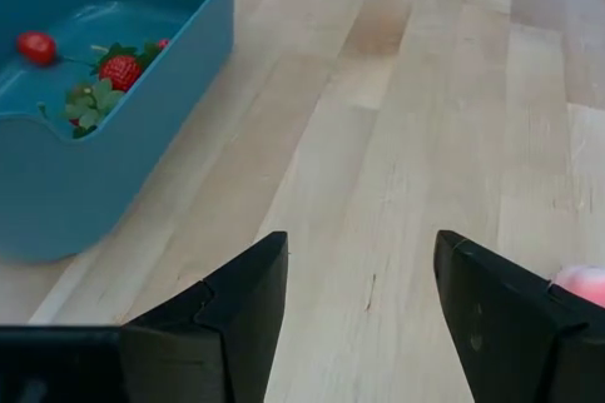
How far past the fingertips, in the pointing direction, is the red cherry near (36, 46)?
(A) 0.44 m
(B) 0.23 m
B
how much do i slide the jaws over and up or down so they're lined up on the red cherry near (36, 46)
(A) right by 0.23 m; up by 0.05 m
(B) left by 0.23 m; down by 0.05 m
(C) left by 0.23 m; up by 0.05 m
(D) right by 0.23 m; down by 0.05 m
C
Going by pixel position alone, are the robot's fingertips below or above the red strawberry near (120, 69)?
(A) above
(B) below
B
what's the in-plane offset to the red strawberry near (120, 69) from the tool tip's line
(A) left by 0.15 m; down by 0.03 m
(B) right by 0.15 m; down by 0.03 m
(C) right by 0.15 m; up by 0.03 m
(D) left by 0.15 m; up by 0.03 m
D
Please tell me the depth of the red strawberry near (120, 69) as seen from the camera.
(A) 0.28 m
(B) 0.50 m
A
